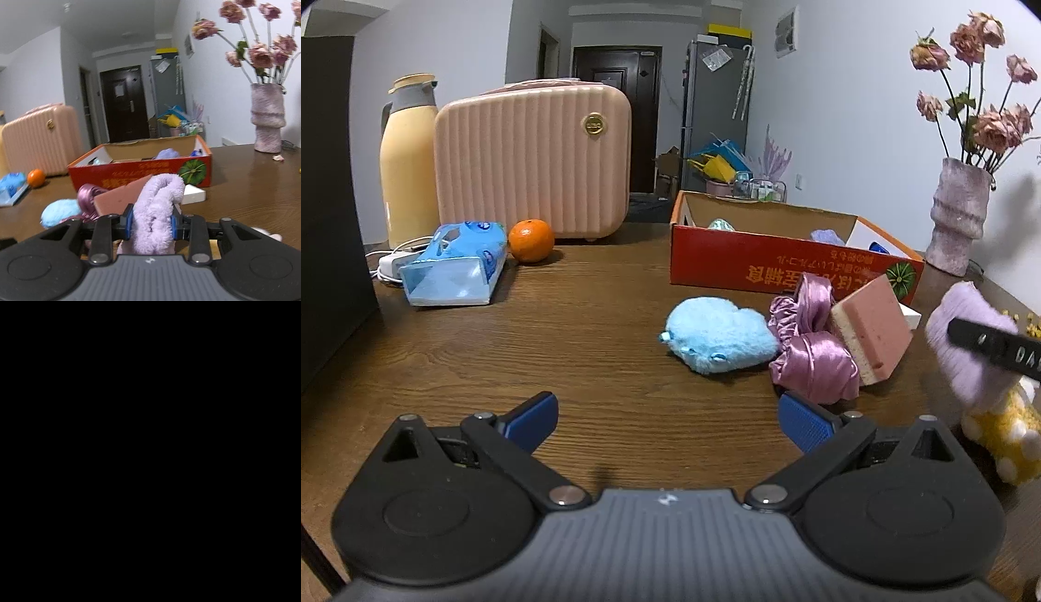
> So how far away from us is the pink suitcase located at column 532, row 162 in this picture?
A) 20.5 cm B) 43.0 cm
B) 43.0 cm
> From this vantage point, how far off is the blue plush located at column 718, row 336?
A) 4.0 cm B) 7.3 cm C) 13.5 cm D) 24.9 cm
D) 24.9 cm
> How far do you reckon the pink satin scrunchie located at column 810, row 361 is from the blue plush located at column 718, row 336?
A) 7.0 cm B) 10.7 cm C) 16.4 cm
A) 7.0 cm
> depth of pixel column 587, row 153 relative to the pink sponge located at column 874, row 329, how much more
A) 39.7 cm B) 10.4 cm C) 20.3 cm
C) 20.3 cm
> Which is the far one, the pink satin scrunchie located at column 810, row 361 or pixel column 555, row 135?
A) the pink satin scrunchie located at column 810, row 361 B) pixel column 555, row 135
B) pixel column 555, row 135
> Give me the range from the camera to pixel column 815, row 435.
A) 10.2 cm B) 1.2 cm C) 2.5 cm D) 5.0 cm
A) 10.2 cm
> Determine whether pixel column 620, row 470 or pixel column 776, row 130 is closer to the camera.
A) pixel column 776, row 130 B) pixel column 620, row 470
B) pixel column 620, row 470
